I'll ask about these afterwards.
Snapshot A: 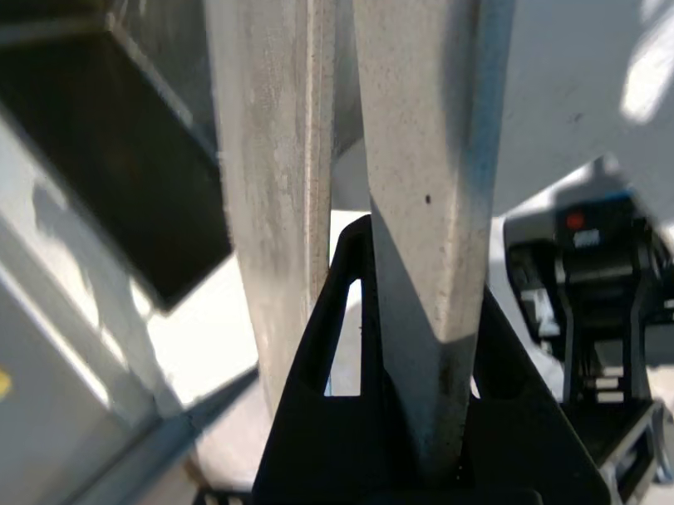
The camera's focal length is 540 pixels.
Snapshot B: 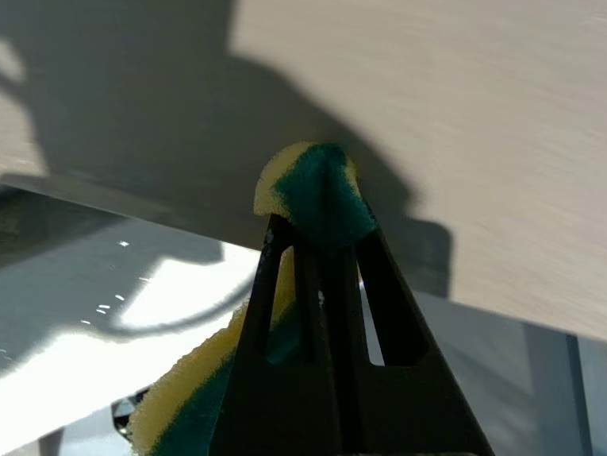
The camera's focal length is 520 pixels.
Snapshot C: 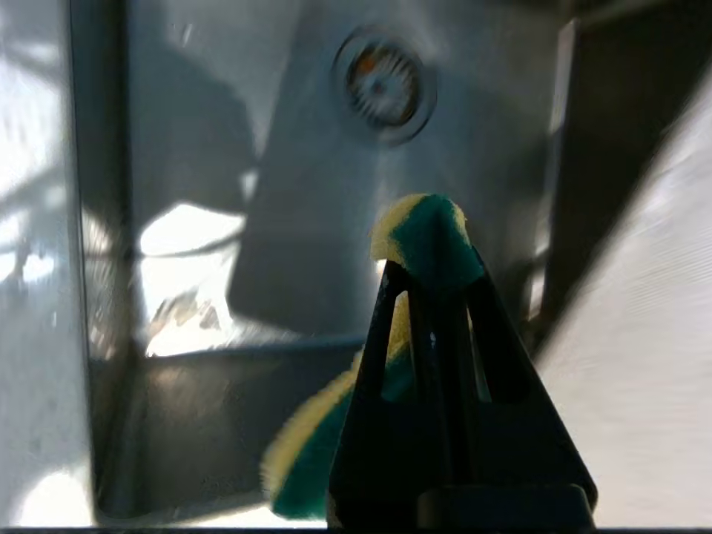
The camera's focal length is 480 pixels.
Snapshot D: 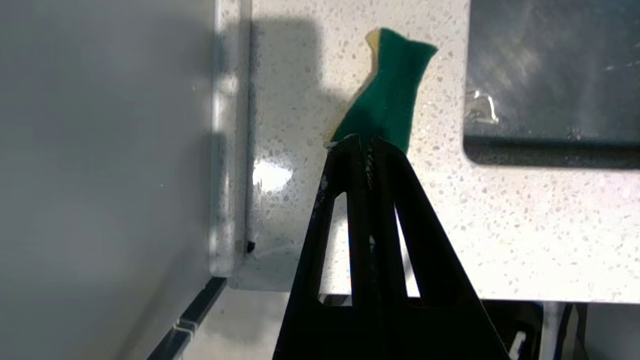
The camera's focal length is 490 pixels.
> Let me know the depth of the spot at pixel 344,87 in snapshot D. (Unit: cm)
It's 35.3 centimetres away.
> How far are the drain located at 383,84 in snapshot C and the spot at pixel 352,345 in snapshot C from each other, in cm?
The distance is about 26.9 centimetres.
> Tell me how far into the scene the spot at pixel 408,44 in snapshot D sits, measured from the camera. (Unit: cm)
It's 34.6 centimetres away.
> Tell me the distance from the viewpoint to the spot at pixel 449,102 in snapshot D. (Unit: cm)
35.1 centimetres, roughly.
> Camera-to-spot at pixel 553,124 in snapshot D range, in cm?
About 54.9 centimetres from the camera.
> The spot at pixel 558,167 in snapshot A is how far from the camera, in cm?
Looks like 34.3 centimetres.
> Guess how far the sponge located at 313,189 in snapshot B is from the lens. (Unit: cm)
12.1 centimetres from the camera.
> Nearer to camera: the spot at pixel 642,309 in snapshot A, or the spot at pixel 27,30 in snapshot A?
the spot at pixel 27,30 in snapshot A
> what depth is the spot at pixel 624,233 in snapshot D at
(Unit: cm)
It's about 35.3 centimetres away.
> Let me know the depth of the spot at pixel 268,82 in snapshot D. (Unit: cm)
The spot at pixel 268,82 in snapshot D sits about 35.6 centimetres away.
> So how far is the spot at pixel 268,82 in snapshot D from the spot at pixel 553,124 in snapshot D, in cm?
It's about 35.9 centimetres.
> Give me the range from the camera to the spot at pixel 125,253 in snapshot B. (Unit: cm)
Roughly 28.0 centimetres.
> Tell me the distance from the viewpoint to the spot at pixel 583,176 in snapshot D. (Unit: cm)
The depth is 35.1 centimetres.
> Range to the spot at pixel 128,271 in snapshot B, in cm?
Depth: 28.2 centimetres.
